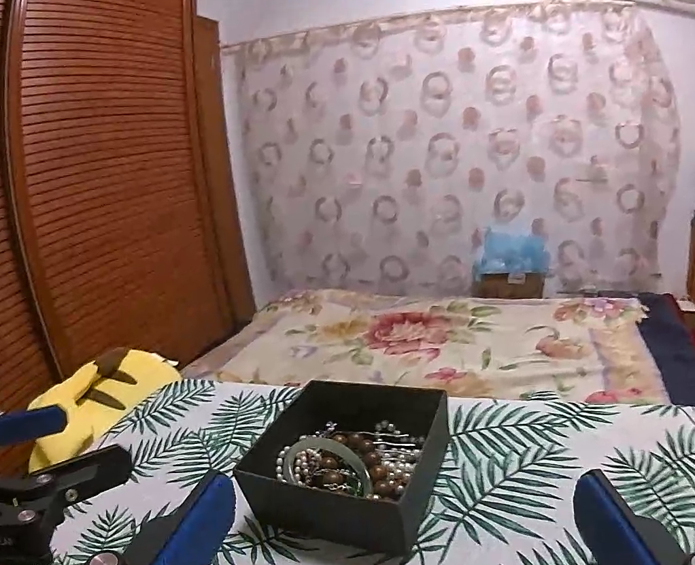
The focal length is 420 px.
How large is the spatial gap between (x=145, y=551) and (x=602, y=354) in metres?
1.152

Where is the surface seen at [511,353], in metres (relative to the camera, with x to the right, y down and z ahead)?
(0.442, 0.185, 1.063)

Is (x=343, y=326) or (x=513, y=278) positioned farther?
(x=513, y=278)

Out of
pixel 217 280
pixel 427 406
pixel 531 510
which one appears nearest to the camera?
pixel 531 510

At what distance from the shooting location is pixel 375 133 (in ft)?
6.931

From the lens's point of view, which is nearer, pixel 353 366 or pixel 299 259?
pixel 353 366

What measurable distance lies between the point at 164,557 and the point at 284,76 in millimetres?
2460

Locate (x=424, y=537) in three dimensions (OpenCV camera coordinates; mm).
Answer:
(50, 174, 247)

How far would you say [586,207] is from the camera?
1.832 metres

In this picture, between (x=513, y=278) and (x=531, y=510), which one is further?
(x=513, y=278)

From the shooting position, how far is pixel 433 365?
106.0 cm

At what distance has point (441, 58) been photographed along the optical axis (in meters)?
1.893

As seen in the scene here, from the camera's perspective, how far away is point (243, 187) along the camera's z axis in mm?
2415

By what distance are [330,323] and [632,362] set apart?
0.951 metres

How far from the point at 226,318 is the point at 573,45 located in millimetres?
2024

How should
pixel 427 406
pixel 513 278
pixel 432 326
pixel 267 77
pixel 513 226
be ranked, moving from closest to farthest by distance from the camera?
pixel 427 406 < pixel 432 326 < pixel 513 278 < pixel 513 226 < pixel 267 77

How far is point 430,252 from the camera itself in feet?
7.210

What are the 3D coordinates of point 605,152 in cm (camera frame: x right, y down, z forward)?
(122.1, -69.9, 171.5)

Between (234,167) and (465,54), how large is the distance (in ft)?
4.628

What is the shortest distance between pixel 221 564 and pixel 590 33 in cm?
235.5

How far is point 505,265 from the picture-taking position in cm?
197.7

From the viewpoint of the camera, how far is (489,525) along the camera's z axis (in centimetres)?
24.3

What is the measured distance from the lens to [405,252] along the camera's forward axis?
2240 millimetres
